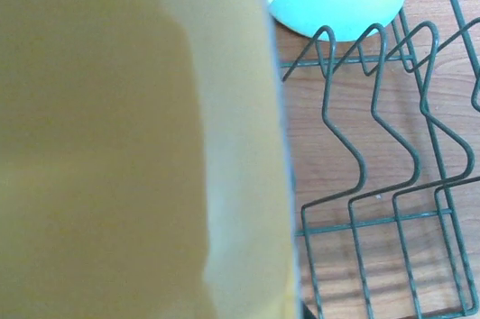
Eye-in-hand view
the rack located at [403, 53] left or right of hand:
right
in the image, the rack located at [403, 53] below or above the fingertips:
above
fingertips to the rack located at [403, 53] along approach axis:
8 inches
